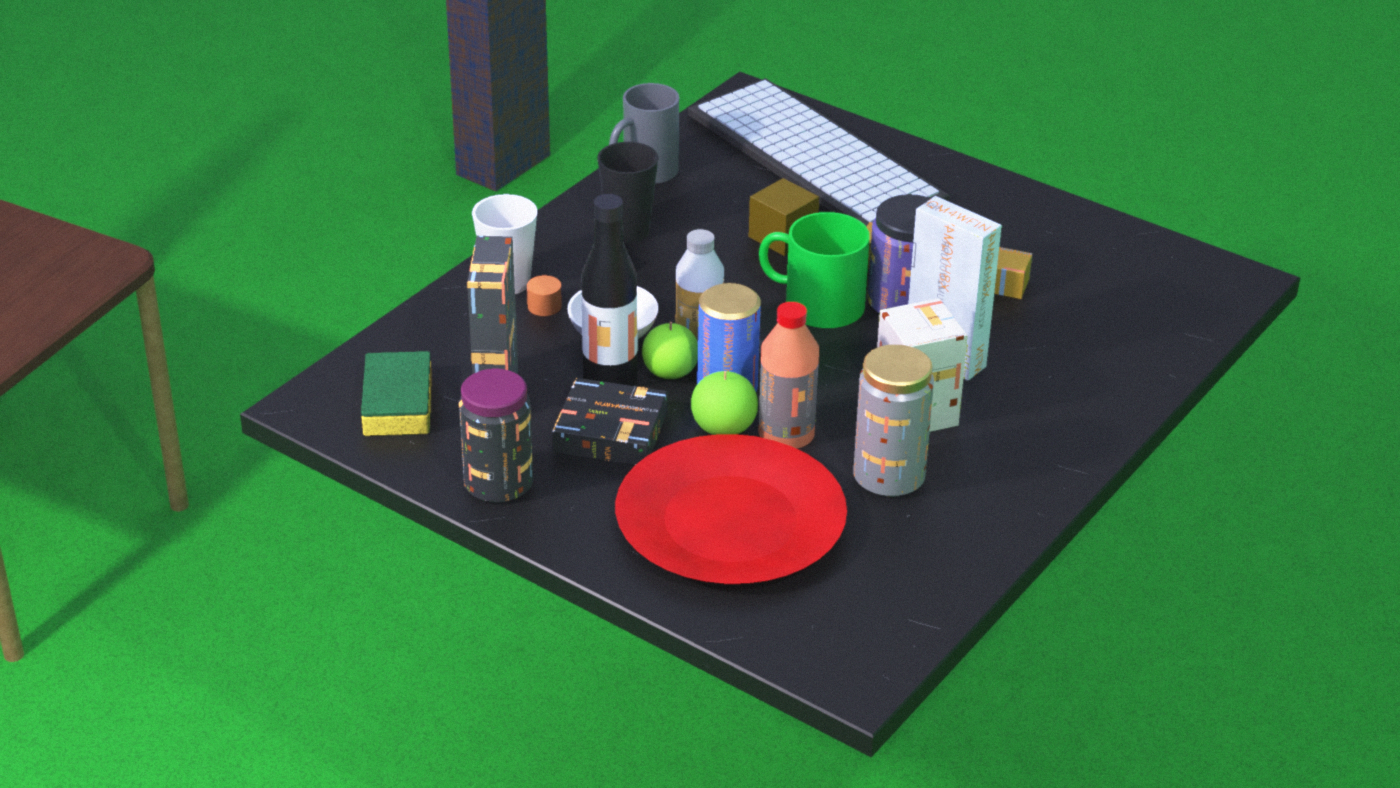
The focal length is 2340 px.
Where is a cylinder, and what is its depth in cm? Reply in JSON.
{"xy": [544, 295], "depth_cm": 266.7}
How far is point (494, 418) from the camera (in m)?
2.35
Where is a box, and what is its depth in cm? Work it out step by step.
Location: (609, 421)
Endpoints: (560, 414), (660, 429)
Span in the image = √((660 − 560)² + (429 − 414)²) = 101 px
Actual span ≈ 10.8 cm
Distance = focal length × actual span ÷ span in the image = 2340 × 10.8 ÷ 101 = 250.2 cm
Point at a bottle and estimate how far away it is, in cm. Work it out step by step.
Location: (609, 300)
Endpoints: (581, 290), (636, 289)
Span in the image = √((636 − 581)² + (290 − 289)²) = 55 px
Actual span ≈ 5.9 cm
Distance = focal length × actual span ÷ span in the image = 2340 × 5.9 ÷ 55 = 251.0 cm
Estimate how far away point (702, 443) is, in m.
2.47
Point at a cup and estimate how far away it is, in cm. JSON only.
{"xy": [631, 183], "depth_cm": 274.6}
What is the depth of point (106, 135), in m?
4.50
